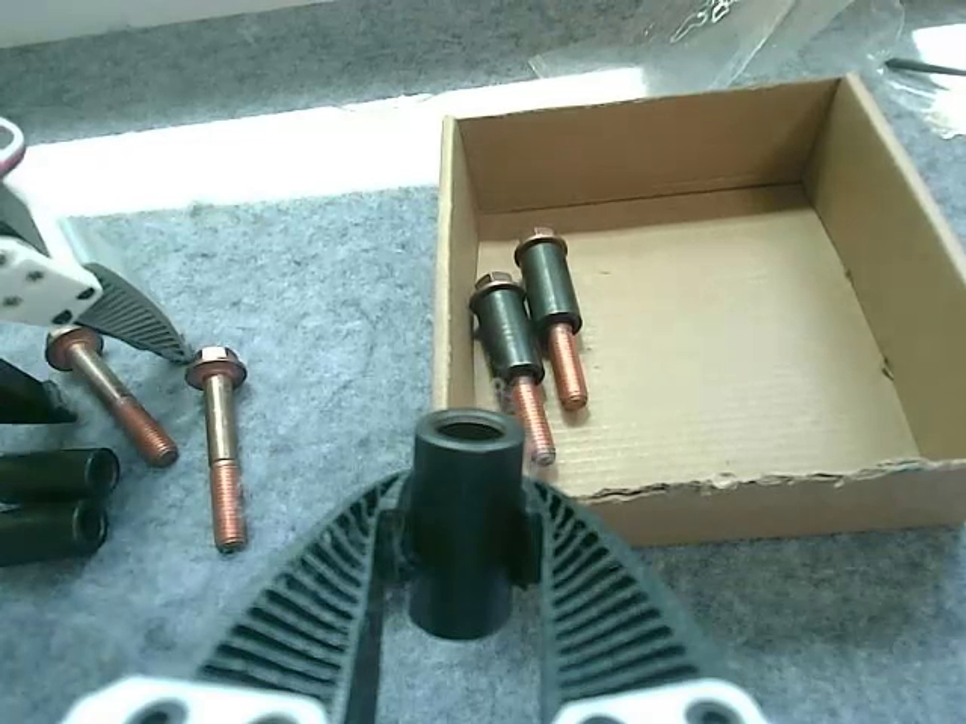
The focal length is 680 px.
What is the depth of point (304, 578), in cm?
9.6
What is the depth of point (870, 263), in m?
0.241
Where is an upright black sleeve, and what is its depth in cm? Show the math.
Position in the image: (465, 528)
Edges: (466, 640), (474, 410)
Apparent size = √((474 − 466)² + (640 − 410)²) = 230 px
Real size ≈ 4.1 cm
Depth = focal length × real size ÷ apparent size = 680 × 4.1 ÷ 230 = 12.1 cm
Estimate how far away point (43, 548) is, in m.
0.213
